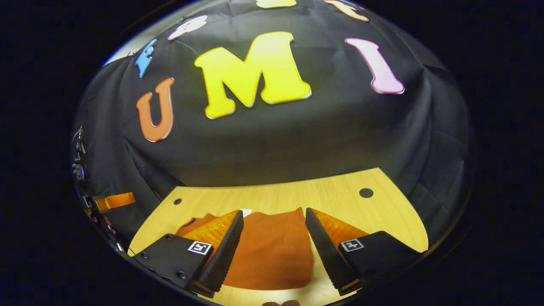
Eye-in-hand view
Is the point at (281, 89) more than 0.22m from where the picture was taken? Write 1 for yes and 0 for no. -> 1
If I'm looking through this camera, how far away is the point at (362, 164)? (in meters) -> 0.446
What's the distance from my viewpoint to the point at (255, 245)? (in meters) -> 0.297
Is it the point at (163, 172) or the point at (310, 67) that's farther from the camera? -> point at (163, 172)
What distance is the point at (333, 109) from the camera at? (in meters) -> 0.356
